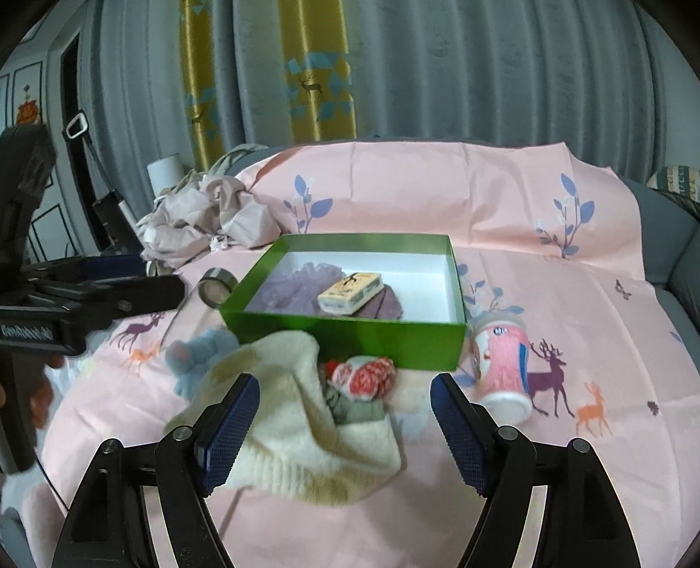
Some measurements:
Input: Seen from the camera, which is farther off, the pink printed cup at 503,369 or the blue plush at 200,355?
(A) the pink printed cup
(B) the blue plush
Output: B
Input: Distance of the green box at 349,337 from the lens?
(A) 27.1 cm
(B) 15.0 cm
(C) 8.3 cm
(D) 49.1 cm
Output: A
Input: Report the depth value at the red-white sock at 365,376.
(A) 11.1 cm
(B) 22.7 cm
Output: B
Input: If I'm looking through this camera, how far away is the metal tape roll at 218,285?
(A) 98.9 cm
(B) 61.8 cm
(C) 38.6 cm
(D) 158.5 cm
Output: C
Input: quick check: the surface at 315,145 or the surface at 421,538 closer to cam?
(A) the surface at 315,145
(B) the surface at 421,538
Output: B
Input: More than 20 cm between the camera and the tissue pack at 351,292?
(A) No
(B) Yes
Output: B
